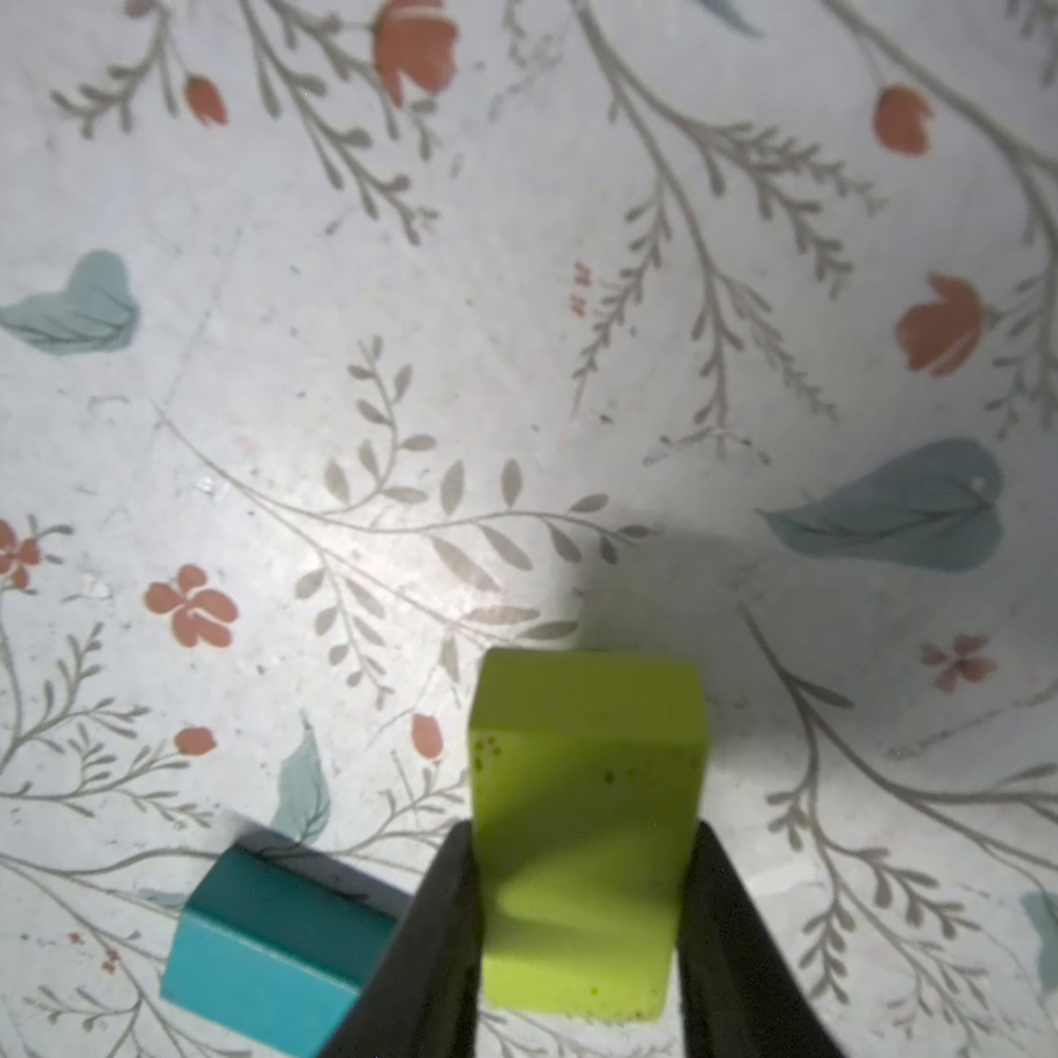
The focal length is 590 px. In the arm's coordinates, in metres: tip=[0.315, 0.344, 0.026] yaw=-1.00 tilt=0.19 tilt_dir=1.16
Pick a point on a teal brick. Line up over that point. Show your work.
Teal brick: at (280, 935)
Where the gripper would land: (590, 856)
Error right in the picture ≈ -0.062 m
Error up in the picture ≈ -0.033 m
Picture right, in the arm's axes = (cos(yaw), sin(yaw)) = (cos(-1.00), sin(-1.00)) = (0.540, -0.841)
Picture up, in the arm's axes = (-sin(yaw), cos(yaw)) = (0.841, 0.540)
Move = error right × picture right + error up × picture up = -0.062 × (0.540, -0.841) + (-0.033) × (0.841, 0.540) = (-0.061, 0.034) m
Target = tip + move = (0.315, 0.344) + (-0.061, 0.034) = (0.254, 0.378) m
Length of the move = √((-0.061)² + 0.034²) = 0.070 m
Already lined up (within 0.02 m)? 0.070 ≥ 0.02, so no
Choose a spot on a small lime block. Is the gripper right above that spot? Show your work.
Small lime block: at (588, 752)
Where the gripper would land: (590, 856)
Error right in the picture ≈ 0.001 m
Error up in the picture ≈ 0.028 m
Picture right, in the arm's axes = (cos(yaw), sin(yaw)) = (cos(-1.00), sin(-1.00)) = (0.540, -0.841)
Picture up, in the arm's axes = (-sin(yaw), cos(yaw)) = (0.841, 0.540)
Move = error right × picture right + error up × picture up = 0.001 × (0.540, -0.841) + 0.028 × (0.841, 0.540) = (0.024, 0.014) m
Target = tip + move = (0.315, 0.344) + (0.024, 0.014) = (0.339, 0.358) m
Length of the move = √(0.024² + 0.014²) = 0.028 m
Lined up (within 0.02 m)? 0.028 ≥ 0.02, so no
